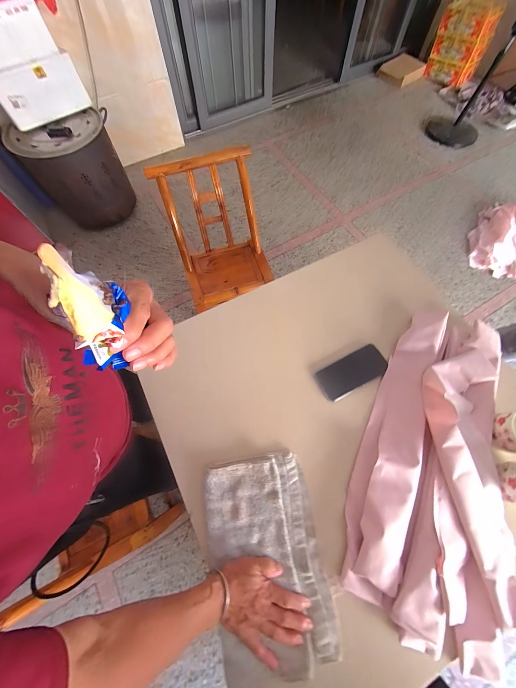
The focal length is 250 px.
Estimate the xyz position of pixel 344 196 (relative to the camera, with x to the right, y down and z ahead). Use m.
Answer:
(0.579, -0.988, 1.663)

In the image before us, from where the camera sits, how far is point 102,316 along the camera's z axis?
0.635ft

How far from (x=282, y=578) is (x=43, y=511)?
41.1cm

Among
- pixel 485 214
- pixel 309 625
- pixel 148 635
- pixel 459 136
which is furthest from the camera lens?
pixel 459 136

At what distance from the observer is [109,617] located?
0.276 m

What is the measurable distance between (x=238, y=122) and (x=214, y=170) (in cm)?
146.1

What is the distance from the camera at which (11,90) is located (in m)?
1.047

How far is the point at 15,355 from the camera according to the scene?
23.4 centimetres

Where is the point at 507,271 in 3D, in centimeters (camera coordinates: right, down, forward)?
(141.4, -40.9, 140.7)

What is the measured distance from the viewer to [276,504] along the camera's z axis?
1.563 feet

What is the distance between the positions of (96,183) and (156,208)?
1.290 ft

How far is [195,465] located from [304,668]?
0.352 meters

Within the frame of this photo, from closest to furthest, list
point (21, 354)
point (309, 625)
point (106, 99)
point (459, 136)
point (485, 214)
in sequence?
point (21, 354) → point (309, 625) → point (106, 99) → point (485, 214) → point (459, 136)

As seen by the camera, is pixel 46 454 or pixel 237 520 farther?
pixel 237 520

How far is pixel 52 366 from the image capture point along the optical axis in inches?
10.72

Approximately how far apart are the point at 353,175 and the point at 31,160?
1821 millimetres

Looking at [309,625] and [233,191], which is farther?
[233,191]

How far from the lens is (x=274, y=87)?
1774 millimetres

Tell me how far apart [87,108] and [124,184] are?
34.9 cm

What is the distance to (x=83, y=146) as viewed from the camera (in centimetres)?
119.8

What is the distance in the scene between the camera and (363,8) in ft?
5.325

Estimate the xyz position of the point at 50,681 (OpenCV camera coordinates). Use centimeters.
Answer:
(-16.3, 26.5, 19.5)

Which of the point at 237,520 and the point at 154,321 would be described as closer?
the point at 154,321
